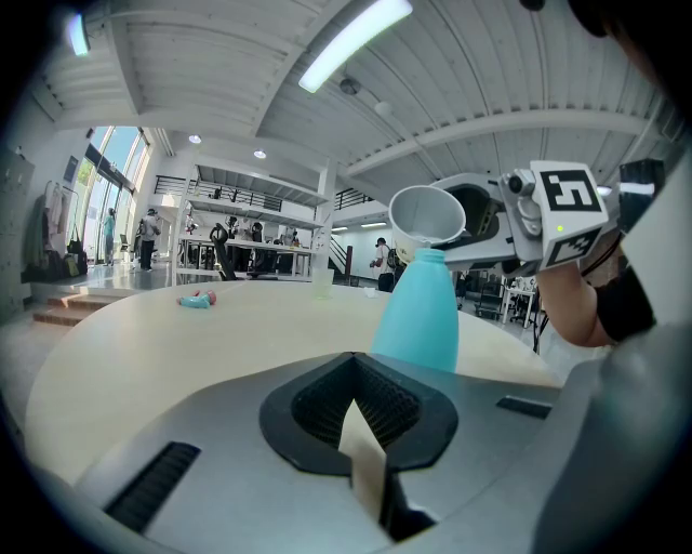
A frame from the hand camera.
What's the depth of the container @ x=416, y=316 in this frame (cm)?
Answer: 11.9cm.
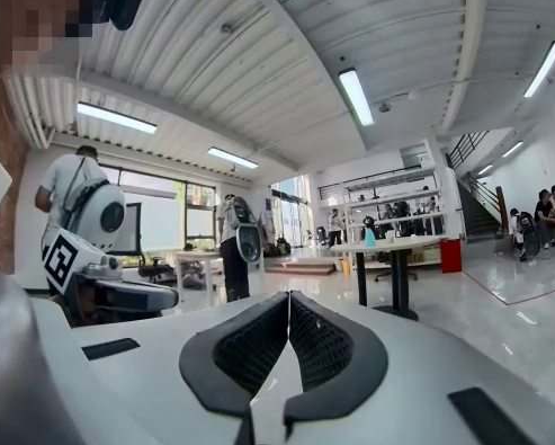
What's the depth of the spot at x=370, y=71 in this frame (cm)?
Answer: 157.8cm.
